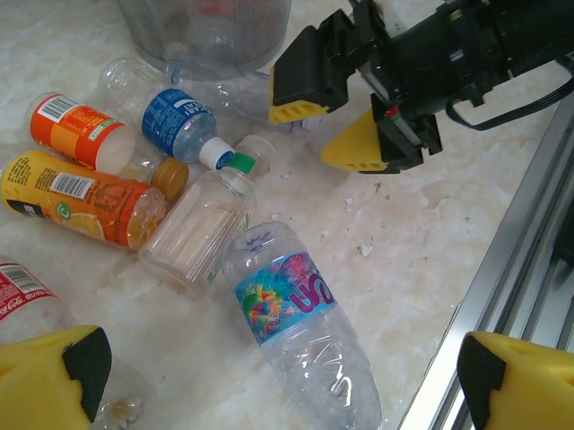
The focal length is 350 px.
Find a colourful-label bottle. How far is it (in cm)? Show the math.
Location: (287, 300)
Edge pixels: (266, 355), (342, 313)
Span in pixels = √((342 − 266)² + (355 − 313)²) = 87 px
Real span ≈ 6.4 cm
Distance = focal length × real span ÷ span in pixels = 350 × 6.4 ÷ 87 = 25.7 cm
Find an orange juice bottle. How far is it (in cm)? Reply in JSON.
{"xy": [82, 202], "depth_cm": 29.1}
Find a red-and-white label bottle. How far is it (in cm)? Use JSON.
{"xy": [20, 294], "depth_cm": 25.6}
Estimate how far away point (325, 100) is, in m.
0.220
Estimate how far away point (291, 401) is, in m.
0.283
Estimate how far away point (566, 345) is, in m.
0.318
